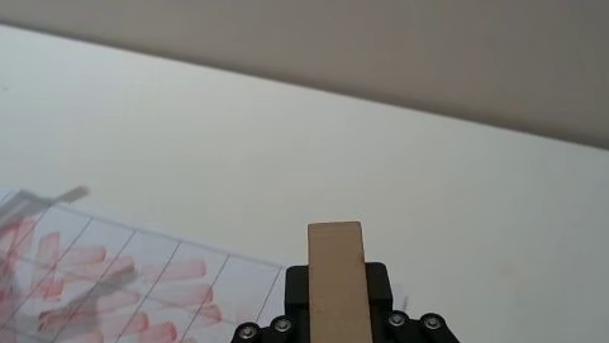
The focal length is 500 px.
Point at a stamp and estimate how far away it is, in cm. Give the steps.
Pixel: (338, 293)
Edge pixels: (308, 302), (371, 302)
Span in pixels = 371 − 308 = 63 px
Physical span ≈ 1.8 cm
Depth = focal length × physical span / span in pixels = 500 × 1.8 / 63 = 14.3 cm
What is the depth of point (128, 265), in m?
0.298
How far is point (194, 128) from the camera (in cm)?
37.4
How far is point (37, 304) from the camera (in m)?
0.287
